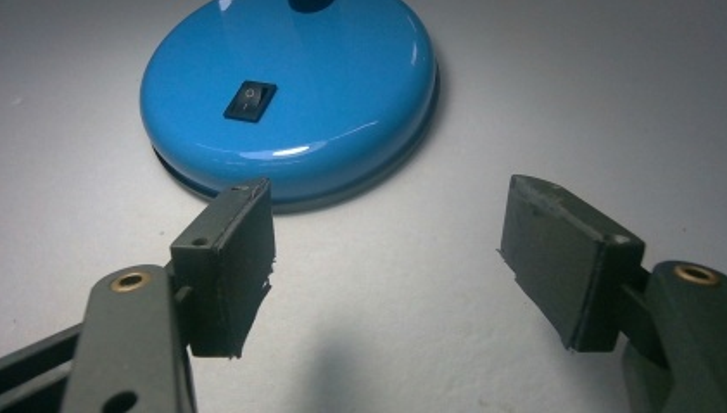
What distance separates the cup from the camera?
I don't see the cup anywhere in the frame.
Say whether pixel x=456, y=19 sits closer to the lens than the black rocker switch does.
nope
